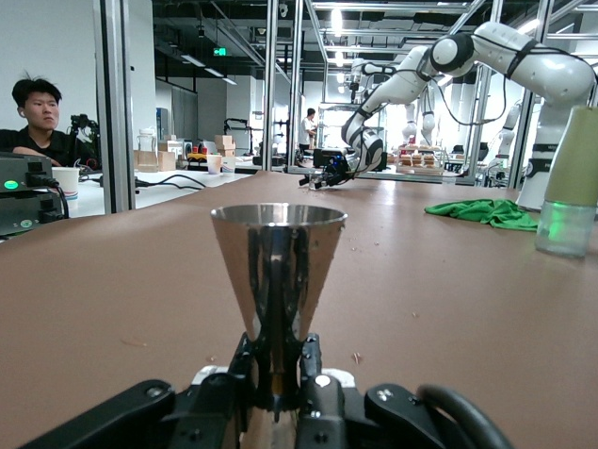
Input: Locate the metal jigger with one point.
Output: (277, 272)
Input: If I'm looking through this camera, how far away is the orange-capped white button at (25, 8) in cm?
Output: Not in this picture
Input: depth from camera for the spot at pixel (198, 362)
Report lengths in cm.
Output: 25.5
